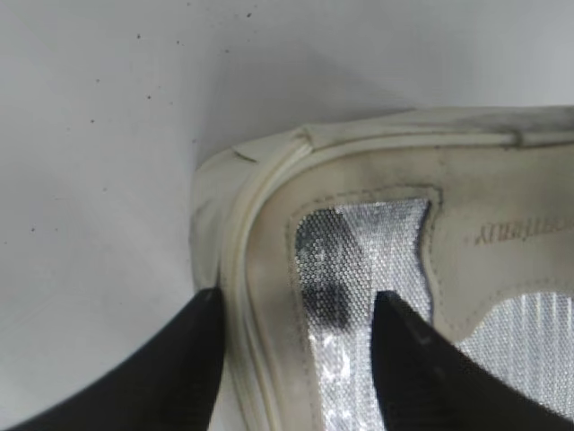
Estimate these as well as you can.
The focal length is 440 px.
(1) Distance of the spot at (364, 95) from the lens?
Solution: About 0.267 m.
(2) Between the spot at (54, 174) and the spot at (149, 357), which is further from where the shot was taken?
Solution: The spot at (54, 174).
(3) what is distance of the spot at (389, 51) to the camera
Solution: About 0.269 m.
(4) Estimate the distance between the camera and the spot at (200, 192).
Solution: About 0.241 m.
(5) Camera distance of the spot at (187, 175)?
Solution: About 0.244 m.
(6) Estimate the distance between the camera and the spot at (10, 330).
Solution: About 0.228 m.
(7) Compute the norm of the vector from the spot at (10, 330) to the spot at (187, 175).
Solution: About 0.120 m.
